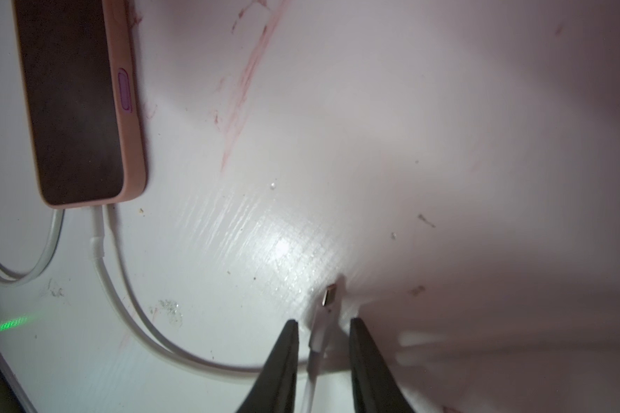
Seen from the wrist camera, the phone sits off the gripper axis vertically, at 10.8 cm up.
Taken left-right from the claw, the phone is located 13.3 cm left.
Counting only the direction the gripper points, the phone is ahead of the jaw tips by 8.5 cm.
